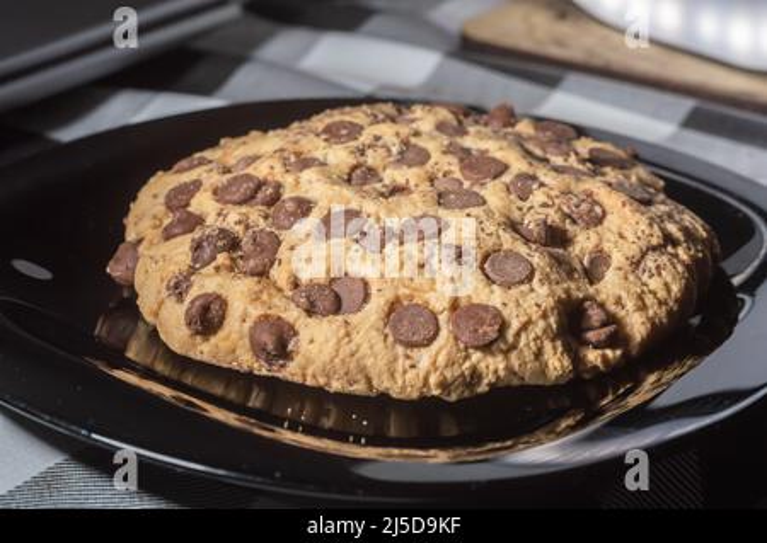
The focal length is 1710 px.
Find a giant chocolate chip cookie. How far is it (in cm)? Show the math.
Position in the image: (409, 329)
Edges: (118, 252), (716, 257)
Apparent size = √((716 - 118)² + (257 - 252)²) = 598 px
Real size ≈ 12.2 cm
Distance = focal length × real size / apparent size = 1710 × 12.2 / 598 = 34.9 cm
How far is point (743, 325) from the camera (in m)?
0.35
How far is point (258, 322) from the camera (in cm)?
33.5
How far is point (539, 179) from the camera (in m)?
0.36
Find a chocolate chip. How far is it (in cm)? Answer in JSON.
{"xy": [476, 324], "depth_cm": 33.0}
